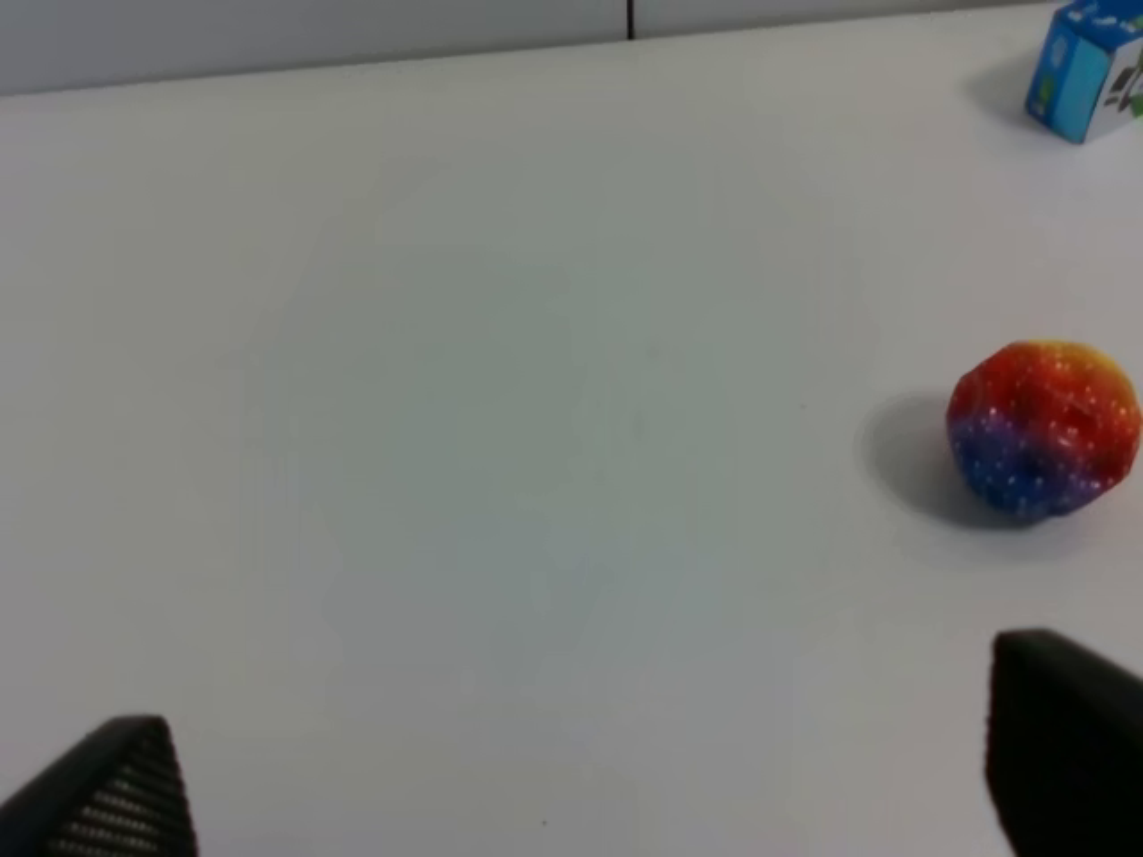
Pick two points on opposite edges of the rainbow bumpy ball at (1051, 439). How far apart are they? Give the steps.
Physical span ~ 6.8 cm
Edge pixels: (1005, 346), (1084, 504)
Span in pixels = sqrt((1084 - 1005)**2 + (504 - 346)**2) = 177 px
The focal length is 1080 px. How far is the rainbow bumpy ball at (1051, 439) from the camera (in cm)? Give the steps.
Distance = focal length * physical span / span in pixels = 1080 * 6.8 / 177 = 41.5 cm
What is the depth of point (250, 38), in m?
0.67
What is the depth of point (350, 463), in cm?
48.5
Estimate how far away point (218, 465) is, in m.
0.49
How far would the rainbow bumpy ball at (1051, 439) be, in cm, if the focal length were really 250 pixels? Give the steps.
Distance = focal length * physical span / span in pixels = 250 * 6.8 / 177 = 9.6 cm
